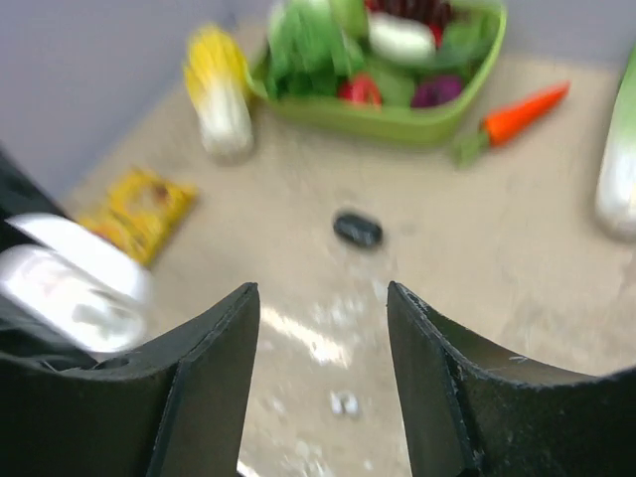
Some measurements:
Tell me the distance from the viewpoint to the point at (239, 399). 11 cm
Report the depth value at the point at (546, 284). 42 cm
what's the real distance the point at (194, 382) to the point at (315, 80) 50 cm
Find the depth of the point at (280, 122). 65 cm
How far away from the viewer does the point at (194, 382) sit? 8 cm
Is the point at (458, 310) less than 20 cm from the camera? no
